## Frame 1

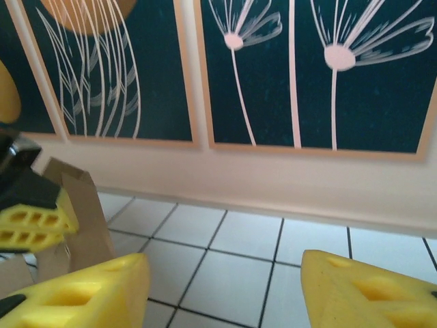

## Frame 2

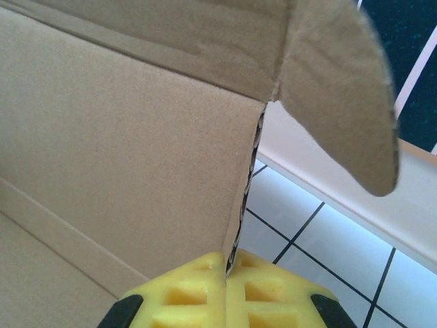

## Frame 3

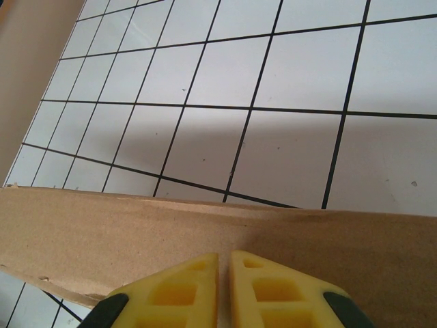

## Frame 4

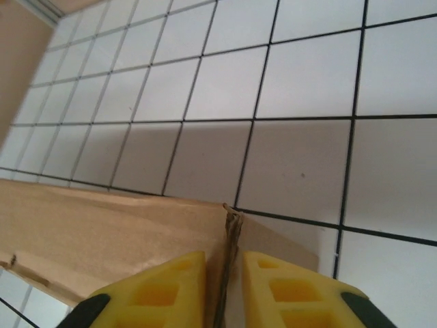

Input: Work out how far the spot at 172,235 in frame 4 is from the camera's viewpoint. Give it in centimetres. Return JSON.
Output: {"result_cm": 11.5}
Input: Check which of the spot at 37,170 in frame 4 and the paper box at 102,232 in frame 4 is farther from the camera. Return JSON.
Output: {"result": "spot at 37,170 in frame 4"}
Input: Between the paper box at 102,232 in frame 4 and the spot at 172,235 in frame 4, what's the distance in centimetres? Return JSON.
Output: {"result_cm": 4.5}
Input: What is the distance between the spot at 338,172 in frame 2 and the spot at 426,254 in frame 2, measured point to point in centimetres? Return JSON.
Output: {"result_cm": 14.7}
